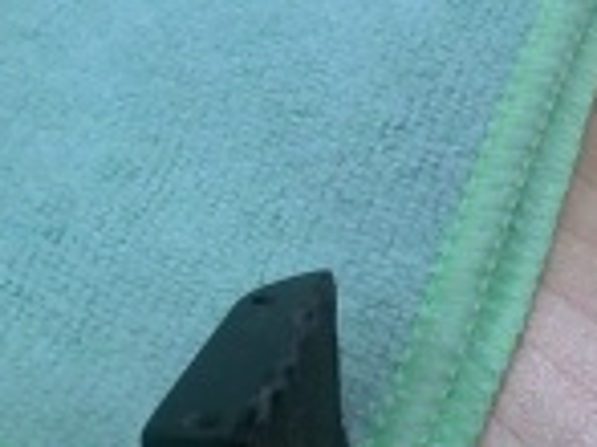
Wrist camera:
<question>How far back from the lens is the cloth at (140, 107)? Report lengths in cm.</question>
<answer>12.8 centimetres or so.</answer>
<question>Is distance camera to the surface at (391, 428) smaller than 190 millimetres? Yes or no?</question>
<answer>yes</answer>
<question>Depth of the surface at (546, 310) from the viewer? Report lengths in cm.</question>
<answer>11.2 centimetres.</answer>
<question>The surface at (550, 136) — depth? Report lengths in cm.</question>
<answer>Its depth is about 12.2 centimetres.</answer>
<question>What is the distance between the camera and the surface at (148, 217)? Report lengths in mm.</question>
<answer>Depth: 112 millimetres.</answer>
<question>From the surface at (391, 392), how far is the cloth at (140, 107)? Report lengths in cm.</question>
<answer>That's roughly 5.2 centimetres.</answer>
